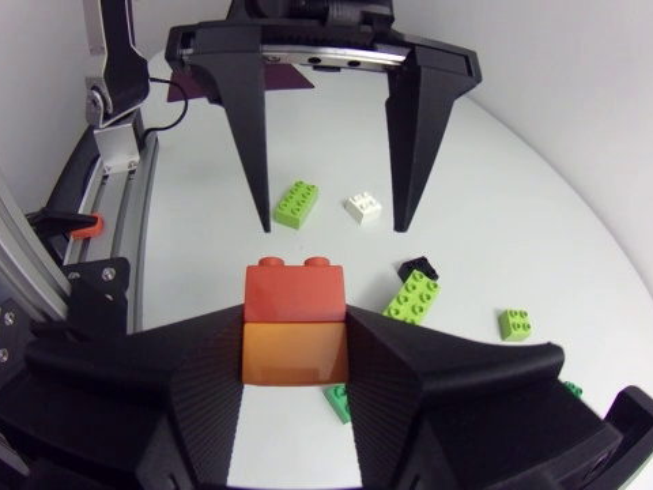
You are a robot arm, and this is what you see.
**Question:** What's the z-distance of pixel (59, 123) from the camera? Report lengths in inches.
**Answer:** 51.0

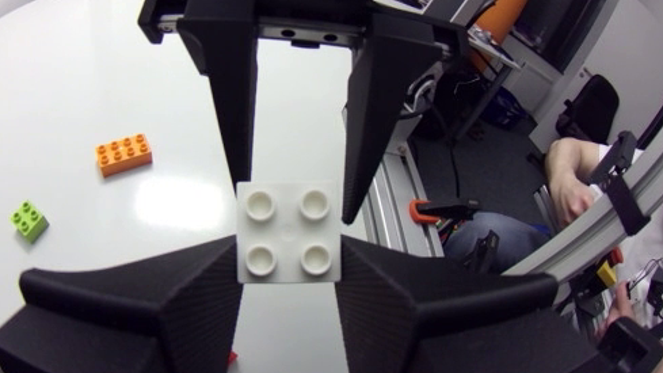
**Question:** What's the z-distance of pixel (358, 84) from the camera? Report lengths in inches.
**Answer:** 4.8

